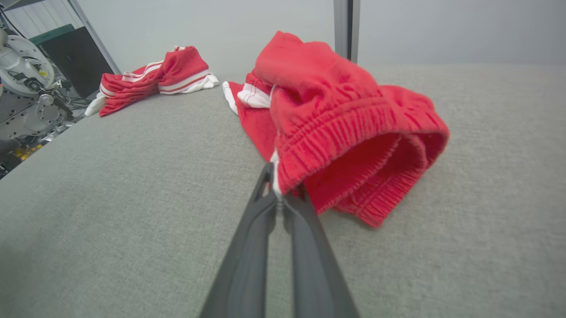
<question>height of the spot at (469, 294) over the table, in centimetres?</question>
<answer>0.0 cm</answer>
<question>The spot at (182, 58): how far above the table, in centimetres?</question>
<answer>3.9 cm</answer>
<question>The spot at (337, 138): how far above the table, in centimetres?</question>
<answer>9.1 cm</answer>
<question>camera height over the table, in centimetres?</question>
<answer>15.1 cm</answer>
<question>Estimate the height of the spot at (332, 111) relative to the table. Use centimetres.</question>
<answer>9.7 cm</answer>
